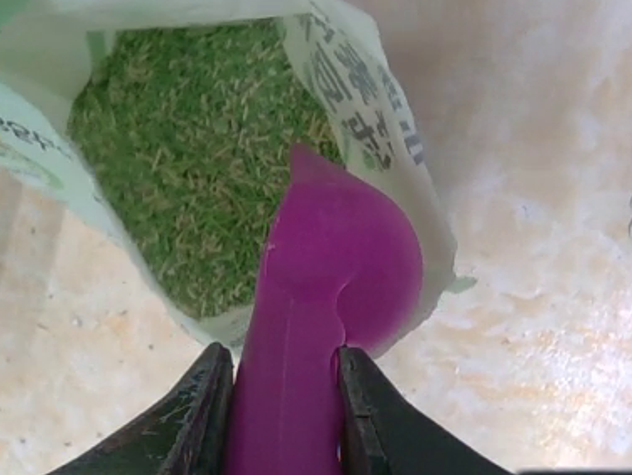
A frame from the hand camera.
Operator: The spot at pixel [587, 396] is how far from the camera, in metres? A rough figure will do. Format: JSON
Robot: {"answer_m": 0.40}
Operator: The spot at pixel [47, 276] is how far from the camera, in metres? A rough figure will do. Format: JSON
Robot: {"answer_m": 0.51}
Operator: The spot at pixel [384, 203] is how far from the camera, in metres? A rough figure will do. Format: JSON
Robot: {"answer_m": 0.19}
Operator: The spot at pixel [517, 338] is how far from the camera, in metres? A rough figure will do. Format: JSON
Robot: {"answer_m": 0.41}
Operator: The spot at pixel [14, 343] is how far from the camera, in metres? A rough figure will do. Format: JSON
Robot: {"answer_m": 0.52}
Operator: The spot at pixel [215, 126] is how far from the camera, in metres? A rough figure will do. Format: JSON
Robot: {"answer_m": 0.23}
